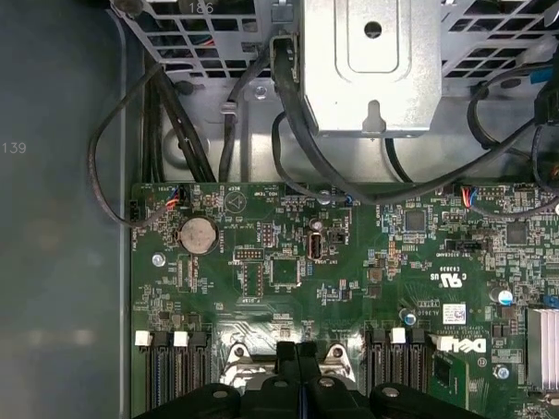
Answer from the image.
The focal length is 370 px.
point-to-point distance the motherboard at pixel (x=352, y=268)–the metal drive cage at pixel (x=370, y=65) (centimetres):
11.6
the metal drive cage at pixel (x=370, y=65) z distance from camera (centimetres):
12.9
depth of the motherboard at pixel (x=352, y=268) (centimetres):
20.8
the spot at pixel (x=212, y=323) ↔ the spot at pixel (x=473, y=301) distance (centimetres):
14.9
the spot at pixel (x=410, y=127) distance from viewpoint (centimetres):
12.9
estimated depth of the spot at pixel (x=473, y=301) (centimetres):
20.7
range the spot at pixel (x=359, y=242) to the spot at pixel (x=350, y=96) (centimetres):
10.1
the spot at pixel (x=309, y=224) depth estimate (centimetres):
20.5
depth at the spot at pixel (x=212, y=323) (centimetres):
20.7
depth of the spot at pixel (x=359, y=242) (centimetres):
20.8
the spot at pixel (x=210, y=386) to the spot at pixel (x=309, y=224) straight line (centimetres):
11.3
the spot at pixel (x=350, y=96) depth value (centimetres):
12.8
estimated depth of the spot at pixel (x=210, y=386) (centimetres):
10.9
